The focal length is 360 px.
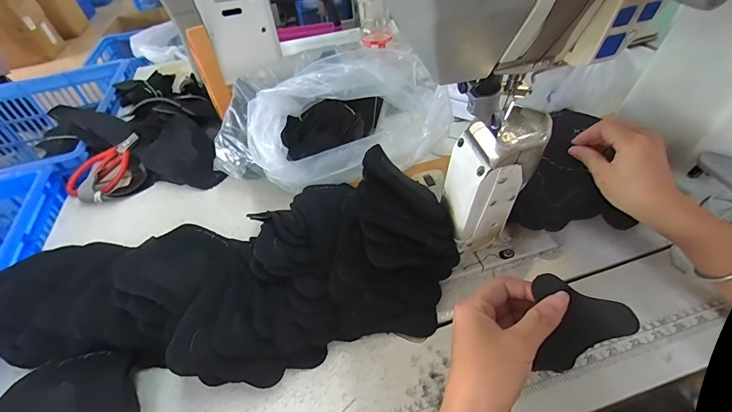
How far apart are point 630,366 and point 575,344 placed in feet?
0.441

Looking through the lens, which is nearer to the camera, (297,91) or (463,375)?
(463,375)

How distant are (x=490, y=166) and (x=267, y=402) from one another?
30.5 centimetres

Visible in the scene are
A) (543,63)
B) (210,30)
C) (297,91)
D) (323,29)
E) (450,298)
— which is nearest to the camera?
(543,63)

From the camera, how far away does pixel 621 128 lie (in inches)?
14.71

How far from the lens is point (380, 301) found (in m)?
0.358

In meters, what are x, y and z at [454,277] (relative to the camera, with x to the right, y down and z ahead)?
(0.102, 0.082, 0.412)

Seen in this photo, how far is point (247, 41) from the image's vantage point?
771mm

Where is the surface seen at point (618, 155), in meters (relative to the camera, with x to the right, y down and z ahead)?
(0.265, -0.053, 0.373)

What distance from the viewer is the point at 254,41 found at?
2.538 ft

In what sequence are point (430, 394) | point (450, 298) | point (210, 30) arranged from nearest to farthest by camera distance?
1. point (430, 394)
2. point (450, 298)
3. point (210, 30)

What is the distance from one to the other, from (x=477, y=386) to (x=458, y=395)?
1.5 centimetres

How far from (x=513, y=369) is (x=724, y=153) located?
38.9 centimetres

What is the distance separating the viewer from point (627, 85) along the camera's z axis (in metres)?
0.560

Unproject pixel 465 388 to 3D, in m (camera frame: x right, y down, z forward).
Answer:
(0.066, 0.121, 0.236)

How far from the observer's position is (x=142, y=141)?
62.1cm

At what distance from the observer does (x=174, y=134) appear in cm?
61.1

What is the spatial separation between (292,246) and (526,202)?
26.2 cm

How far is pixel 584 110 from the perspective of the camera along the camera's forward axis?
62.6cm

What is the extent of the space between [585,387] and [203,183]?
0.574 m

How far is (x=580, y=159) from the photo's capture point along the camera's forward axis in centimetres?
41.9

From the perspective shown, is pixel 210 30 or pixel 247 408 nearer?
pixel 247 408

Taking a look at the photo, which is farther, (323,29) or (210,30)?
(323,29)
